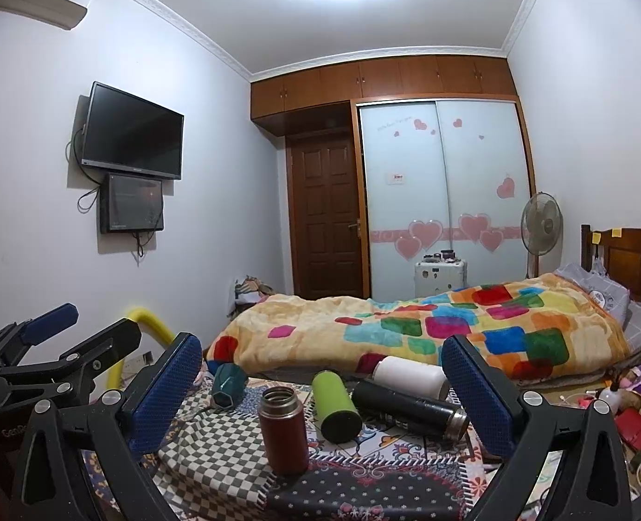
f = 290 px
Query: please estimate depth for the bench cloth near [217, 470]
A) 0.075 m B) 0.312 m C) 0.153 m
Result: B
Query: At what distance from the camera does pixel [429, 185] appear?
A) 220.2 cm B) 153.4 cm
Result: A
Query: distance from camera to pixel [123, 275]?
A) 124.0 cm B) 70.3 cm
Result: A
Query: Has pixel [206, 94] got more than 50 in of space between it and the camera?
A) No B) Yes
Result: B
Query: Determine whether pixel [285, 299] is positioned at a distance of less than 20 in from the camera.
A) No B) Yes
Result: A
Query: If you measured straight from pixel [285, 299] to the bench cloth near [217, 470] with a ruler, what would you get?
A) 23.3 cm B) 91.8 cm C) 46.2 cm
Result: B
